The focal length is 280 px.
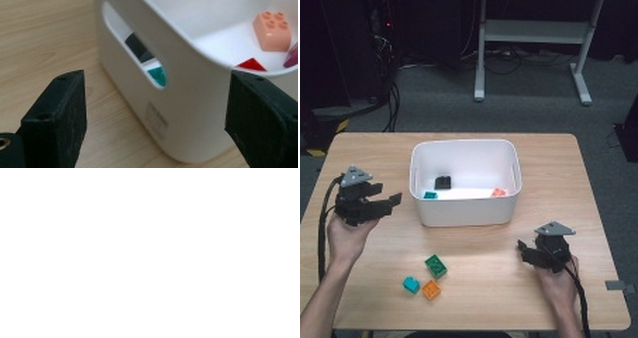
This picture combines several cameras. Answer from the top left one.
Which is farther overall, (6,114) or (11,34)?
(11,34)

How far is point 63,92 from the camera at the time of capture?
0.082 metres

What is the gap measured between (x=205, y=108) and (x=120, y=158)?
11.8 centimetres

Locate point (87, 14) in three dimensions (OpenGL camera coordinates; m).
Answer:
(-0.080, 0.089, -0.354)

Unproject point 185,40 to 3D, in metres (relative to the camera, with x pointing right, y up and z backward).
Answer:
(0.018, 0.022, -0.140)

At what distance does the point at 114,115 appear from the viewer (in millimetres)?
277

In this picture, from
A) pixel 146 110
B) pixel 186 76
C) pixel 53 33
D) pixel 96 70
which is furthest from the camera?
pixel 53 33

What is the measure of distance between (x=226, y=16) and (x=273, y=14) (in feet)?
0.183

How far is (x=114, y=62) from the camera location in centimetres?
25.3

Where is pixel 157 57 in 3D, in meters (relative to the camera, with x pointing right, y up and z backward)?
(0.005, 0.016, -0.173)

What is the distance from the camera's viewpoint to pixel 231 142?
247 mm

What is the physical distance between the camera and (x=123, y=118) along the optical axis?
0.908 ft

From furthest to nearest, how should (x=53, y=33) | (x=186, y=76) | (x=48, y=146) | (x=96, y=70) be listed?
(x=53, y=33)
(x=96, y=70)
(x=186, y=76)
(x=48, y=146)

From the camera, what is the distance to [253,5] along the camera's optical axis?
385mm

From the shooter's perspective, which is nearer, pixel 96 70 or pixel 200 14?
pixel 96 70

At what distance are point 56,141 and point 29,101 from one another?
0.226m

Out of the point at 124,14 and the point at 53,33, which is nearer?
the point at 124,14

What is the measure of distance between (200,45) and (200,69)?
8.02 inches

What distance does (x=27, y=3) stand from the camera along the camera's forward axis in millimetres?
353

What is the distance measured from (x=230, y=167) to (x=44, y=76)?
20.6cm

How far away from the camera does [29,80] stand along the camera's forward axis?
0.287 meters

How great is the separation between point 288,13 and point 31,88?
0.324 m

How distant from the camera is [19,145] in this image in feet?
0.210
